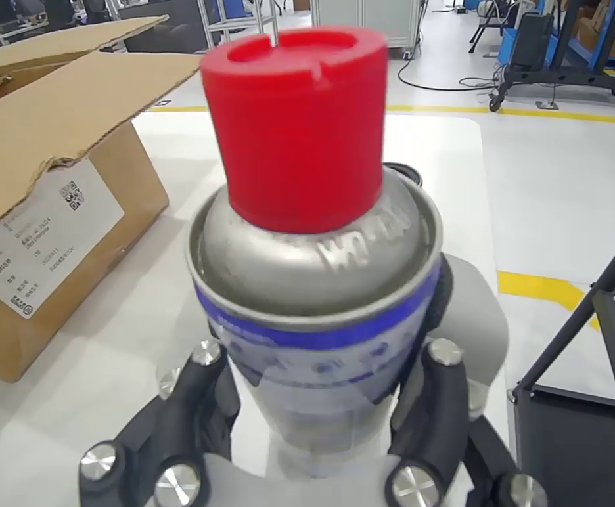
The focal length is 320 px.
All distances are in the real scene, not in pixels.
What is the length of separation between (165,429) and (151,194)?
1.084ft

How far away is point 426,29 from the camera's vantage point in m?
3.734

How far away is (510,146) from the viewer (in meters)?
1.661

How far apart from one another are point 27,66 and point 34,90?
139 millimetres

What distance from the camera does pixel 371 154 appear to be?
63 mm

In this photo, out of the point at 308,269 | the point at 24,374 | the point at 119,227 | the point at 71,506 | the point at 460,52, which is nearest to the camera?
the point at 308,269

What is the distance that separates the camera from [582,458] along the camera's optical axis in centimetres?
60.3

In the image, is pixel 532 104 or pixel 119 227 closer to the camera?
pixel 119 227

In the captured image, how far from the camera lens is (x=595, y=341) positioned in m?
0.843

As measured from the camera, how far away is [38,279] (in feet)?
0.784

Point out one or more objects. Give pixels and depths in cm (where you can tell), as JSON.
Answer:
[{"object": "can", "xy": [309, 253], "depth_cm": 6.5}, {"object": "box", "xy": [20, 215]}]

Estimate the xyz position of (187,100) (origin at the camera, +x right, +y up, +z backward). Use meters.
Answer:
(-1.074, 1.358, -2.856)

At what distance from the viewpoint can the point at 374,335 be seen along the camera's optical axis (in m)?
0.069

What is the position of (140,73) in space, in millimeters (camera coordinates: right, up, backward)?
(-113, 122, -215)

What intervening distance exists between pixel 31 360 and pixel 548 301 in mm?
1244

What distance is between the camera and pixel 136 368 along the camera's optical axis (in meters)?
0.229

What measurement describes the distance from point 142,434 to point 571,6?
9.156 feet

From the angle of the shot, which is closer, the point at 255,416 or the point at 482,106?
the point at 255,416
